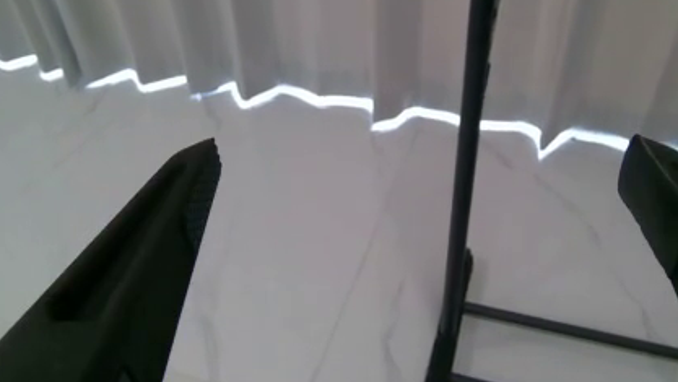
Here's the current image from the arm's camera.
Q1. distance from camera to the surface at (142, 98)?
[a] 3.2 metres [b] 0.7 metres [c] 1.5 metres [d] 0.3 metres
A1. c

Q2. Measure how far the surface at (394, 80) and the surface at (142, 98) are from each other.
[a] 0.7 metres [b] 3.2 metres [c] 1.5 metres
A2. a

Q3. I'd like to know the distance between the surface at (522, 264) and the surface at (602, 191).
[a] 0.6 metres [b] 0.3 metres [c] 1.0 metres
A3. b

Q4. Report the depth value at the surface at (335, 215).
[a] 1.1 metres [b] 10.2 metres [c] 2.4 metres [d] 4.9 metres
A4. a

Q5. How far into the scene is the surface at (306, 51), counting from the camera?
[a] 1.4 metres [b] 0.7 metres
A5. a

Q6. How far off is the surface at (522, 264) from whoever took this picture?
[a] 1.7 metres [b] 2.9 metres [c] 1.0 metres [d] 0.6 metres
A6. c

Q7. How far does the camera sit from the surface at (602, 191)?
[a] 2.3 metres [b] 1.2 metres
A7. b

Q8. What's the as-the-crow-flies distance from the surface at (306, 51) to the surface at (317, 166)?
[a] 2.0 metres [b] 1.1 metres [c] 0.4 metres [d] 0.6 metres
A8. c

